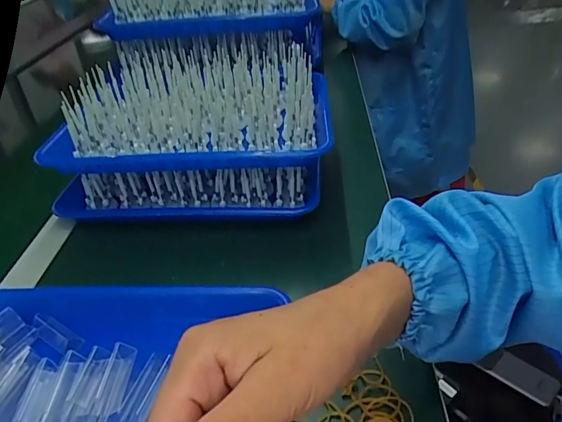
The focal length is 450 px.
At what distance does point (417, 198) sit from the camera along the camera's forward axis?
50.39 inches

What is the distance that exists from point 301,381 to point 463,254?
0.417ft

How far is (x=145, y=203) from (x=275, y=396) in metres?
0.44

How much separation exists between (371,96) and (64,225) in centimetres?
79.0

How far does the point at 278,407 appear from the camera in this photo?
6.97 inches

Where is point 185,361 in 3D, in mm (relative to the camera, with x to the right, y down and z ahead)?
(-40, 63, 190)

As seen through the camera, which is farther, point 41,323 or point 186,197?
point 186,197

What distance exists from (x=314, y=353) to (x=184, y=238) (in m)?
0.40

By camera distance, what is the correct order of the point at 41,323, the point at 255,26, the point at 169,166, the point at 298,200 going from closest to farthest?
the point at 41,323 < the point at 169,166 < the point at 298,200 < the point at 255,26

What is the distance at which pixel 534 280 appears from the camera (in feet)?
0.93

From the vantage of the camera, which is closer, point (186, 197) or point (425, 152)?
point (186, 197)

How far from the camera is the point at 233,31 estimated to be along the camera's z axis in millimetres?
678

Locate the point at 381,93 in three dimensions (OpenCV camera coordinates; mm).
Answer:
(242, -283, 1094)

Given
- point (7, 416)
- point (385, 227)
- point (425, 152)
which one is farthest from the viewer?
point (425, 152)

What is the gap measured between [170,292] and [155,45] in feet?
1.41

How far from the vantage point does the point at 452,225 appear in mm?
281

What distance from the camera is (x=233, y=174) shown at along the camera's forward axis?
54.8 cm

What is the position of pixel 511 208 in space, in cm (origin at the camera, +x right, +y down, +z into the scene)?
(15.5, -0.2, 30.5)

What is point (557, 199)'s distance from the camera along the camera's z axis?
1.002ft

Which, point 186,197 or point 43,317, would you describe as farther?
point 186,197

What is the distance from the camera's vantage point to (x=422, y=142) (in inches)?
47.19

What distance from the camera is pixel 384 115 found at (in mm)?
1141

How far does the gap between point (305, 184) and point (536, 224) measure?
0.30 meters
